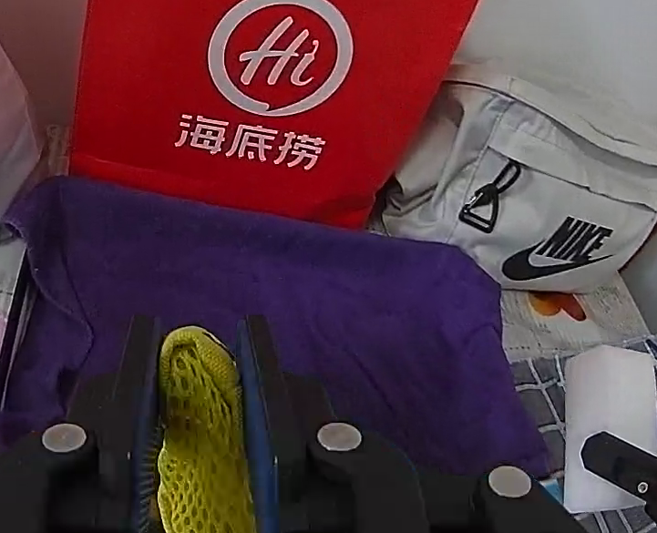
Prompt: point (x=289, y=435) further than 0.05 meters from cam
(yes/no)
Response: yes

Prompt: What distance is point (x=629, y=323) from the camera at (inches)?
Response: about 23.1 inches

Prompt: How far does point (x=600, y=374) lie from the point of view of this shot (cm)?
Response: about 25.4 centimeters

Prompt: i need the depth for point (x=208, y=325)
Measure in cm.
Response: about 34.8 centimeters

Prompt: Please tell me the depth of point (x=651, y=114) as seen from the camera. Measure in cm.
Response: about 63.0 centimeters

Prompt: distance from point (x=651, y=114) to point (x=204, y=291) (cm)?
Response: about 61.2 centimeters

